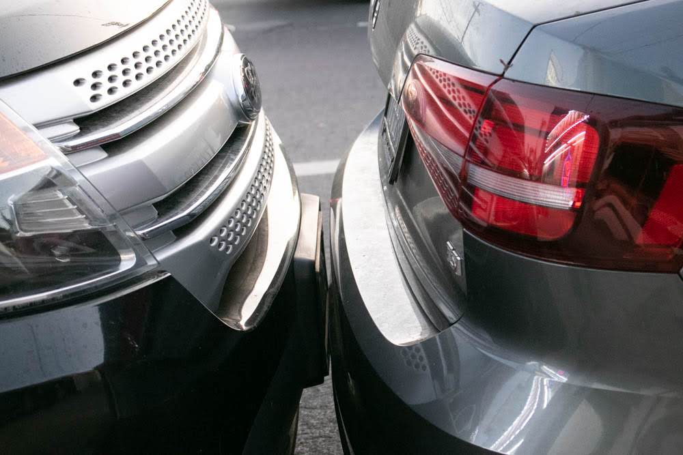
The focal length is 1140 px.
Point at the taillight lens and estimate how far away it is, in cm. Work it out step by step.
Pixel: (443, 118)
Endpoints: (440, 61), (451, 212)
Size in pixels = √((451 − 440)² + (212 − 61)²) = 151 px
Real size ≈ 15.4 cm
Depth = focal length × real size / size in pixels = 1140 × 15.4 / 151 = 116.3 cm
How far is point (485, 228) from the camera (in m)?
1.106
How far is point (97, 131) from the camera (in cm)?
118.6
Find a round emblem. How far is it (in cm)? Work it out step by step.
Pixel: (247, 86)
Endpoints: (242, 54), (253, 119)
Size in pixels = √((253 − 242)² + (119 − 54)²) = 66 px
Real size ≈ 8.3 cm
Depth = focal length × real size / size in pixels = 1140 × 8.3 / 66 = 143.4 cm
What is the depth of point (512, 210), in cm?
108.8
